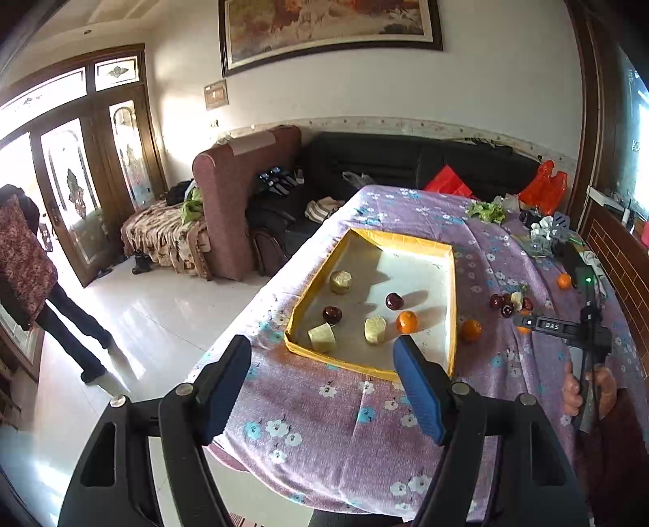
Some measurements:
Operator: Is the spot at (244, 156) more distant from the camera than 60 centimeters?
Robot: yes
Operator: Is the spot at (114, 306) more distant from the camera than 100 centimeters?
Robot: yes
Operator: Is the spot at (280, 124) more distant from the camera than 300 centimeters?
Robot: no
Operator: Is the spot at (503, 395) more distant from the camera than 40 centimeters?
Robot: no
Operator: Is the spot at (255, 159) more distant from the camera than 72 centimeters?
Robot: yes
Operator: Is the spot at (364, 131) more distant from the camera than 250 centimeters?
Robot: no
